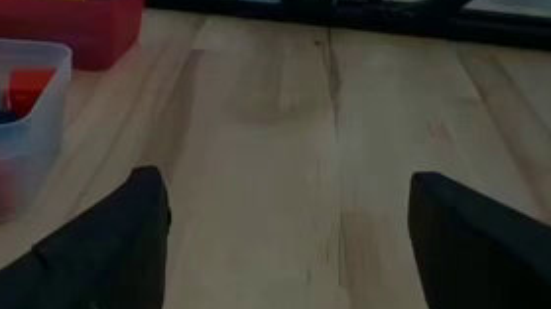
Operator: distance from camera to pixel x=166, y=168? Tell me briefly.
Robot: The distance between the lens and pixel x=166, y=168 is 43.0 cm.
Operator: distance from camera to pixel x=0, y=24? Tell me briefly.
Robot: The distance between the lens and pixel x=0, y=24 is 54.5 cm.
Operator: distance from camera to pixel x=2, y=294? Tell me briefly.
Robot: The distance between the lens and pixel x=2, y=294 is 6.4 cm.
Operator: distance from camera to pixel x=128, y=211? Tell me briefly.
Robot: The distance between the lens and pixel x=128, y=211 is 8.7 cm.
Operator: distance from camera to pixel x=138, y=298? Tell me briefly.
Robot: The distance between the lens and pixel x=138, y=298 is 8.4 cm.
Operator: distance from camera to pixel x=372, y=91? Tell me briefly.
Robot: The distance between the lens and pixel x=372, y=91 is 58.1 cm.
